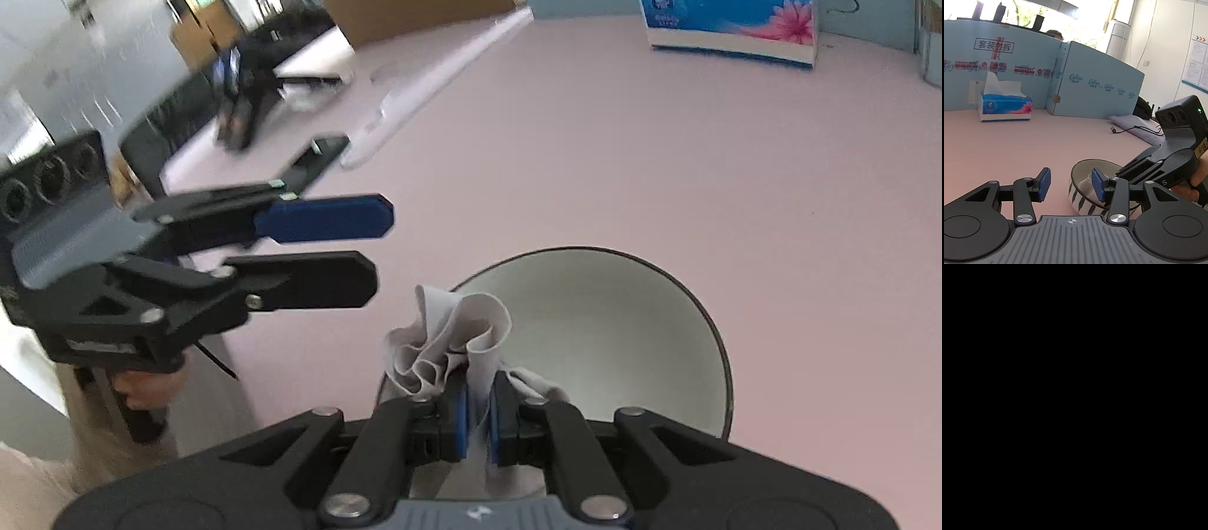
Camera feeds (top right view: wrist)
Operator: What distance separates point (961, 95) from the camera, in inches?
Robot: 15.3
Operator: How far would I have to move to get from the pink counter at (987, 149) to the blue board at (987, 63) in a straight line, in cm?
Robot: 29.3
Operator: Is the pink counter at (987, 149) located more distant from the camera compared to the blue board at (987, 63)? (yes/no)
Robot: no
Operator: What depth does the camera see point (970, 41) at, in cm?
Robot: 33.2
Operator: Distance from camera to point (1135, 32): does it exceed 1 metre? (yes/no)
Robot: yes
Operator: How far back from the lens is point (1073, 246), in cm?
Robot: 4.2
